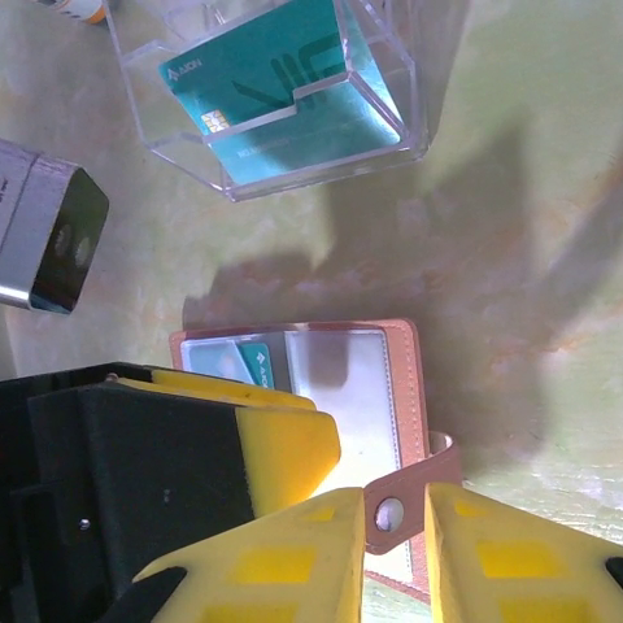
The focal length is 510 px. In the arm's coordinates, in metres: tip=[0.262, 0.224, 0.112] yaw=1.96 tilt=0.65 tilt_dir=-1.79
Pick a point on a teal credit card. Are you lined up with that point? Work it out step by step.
Teal credit card: at (239, 77)
Spot straight below the gripper: (543, 394)
Error right in the image ≈ -0.097 m
Error up in the image ≈ 0.117 m
Image right, in the arm's axes = (cos(yaw), sin(yaw)) = (cos(1.96), sin(1.96)) = (-0.379, 0.925)
Image up, in the arm's axes = (-sin(yaw), cos(yaw)) = (-0.925, -0.379)
Move = error right × image right + error up × image up = -0.097 × (-0.379, 0.925) + 0.117 × (-0.925, -0.379) = (-0.071, -0.134) m
New position = tip + move = (0.262, 0.224) + (-0.071, -0.134) = (0.191, 0.090) m
Length of the move = √((-0.071)² + (-0.134)²) = 0.152 m
Lined up (within 0.02 m)? 0.152 ≥ 0.02, so no
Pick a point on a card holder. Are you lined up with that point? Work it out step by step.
Card holder: at (357, 369)
Spot straight below the gripper: (543, 394)
Error right in the image ≈ -0.068 m
Error up in the image ≈ 0.006 m
Image right, in the arm's axes = (cos(yaw), sin(yaw)) = (cos(1.96), sin(1.96)) = (-0.379, 0.925)
Image up, in the arm's axes = (-sin(yaw), cos(yaw)) = (-0.925, -0.379)
Move = error right × image right + error up × image up = -0.068 × (-0.379, 0.925) + 0.006 × (-0.925, -0.379) = (0.020, -0.065) m
New position = tip + move = (0.262, 0.224) + (0.020, -0.065) = (0.282, 0.159) m
Length of the move = √(0.020² + (-0.065)²) = 0.068 m
Lined up (within 0.02 m)? 0.068 ≥ 0.02, so no
